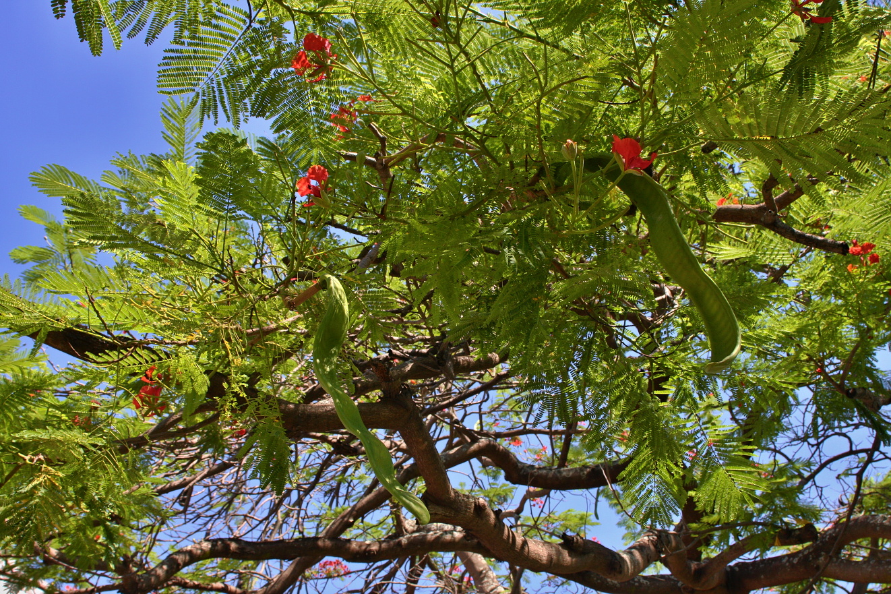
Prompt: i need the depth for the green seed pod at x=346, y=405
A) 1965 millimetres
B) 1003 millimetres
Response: B)

